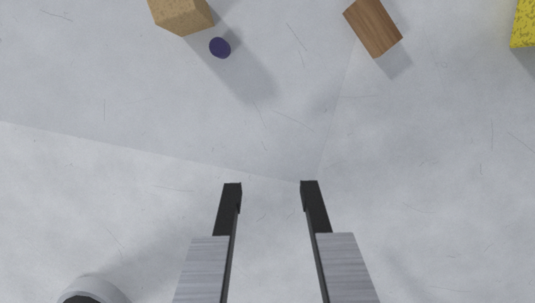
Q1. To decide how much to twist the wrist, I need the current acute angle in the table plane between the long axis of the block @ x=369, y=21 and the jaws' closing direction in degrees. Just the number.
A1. 52

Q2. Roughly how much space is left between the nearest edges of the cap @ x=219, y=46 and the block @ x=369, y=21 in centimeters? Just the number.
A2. 11.1

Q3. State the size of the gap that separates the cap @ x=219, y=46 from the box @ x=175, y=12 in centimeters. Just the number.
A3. 1.3

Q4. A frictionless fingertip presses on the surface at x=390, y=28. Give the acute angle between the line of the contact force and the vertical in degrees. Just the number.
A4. 0

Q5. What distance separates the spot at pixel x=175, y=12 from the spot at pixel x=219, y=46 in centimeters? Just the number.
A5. 4.6

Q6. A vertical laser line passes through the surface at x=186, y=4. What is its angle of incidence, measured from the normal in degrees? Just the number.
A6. 0

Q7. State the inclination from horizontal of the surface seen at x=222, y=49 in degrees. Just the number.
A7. 1

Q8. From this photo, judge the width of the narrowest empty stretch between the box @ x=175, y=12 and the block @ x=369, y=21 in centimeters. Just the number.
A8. 12.2

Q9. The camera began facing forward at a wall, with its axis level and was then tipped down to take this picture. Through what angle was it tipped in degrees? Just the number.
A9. 73

